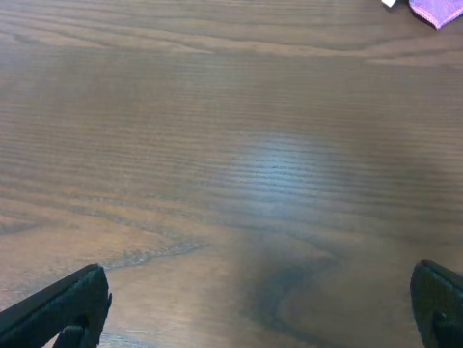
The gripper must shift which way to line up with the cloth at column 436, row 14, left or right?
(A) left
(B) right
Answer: (B) right
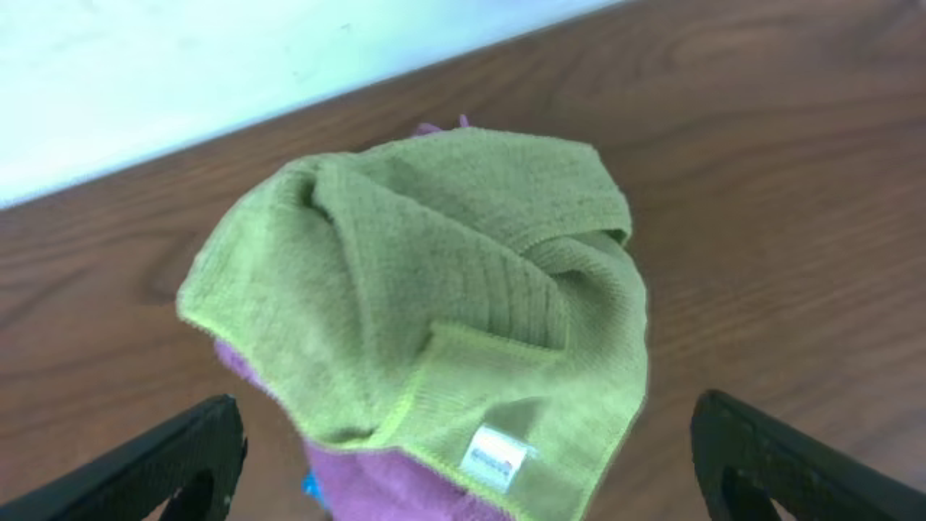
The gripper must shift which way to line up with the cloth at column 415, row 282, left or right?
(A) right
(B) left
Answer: (B) left
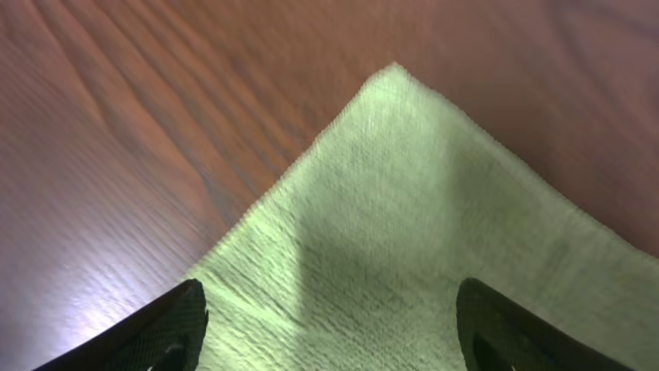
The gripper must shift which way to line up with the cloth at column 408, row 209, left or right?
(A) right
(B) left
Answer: (A) right
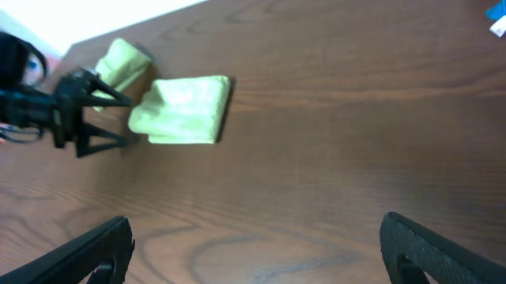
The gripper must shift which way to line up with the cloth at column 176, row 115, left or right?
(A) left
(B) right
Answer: (A) left
